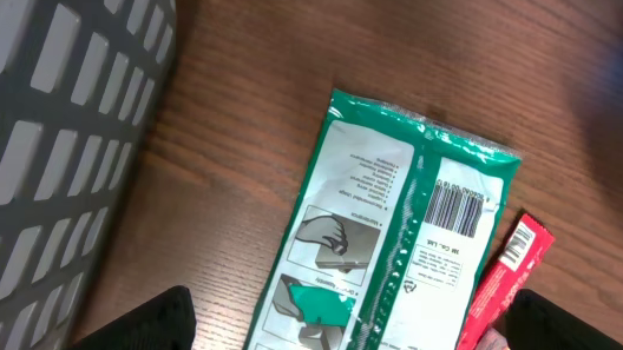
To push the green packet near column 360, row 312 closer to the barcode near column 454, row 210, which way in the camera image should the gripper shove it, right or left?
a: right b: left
a: right
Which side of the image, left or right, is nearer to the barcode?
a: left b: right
b: right
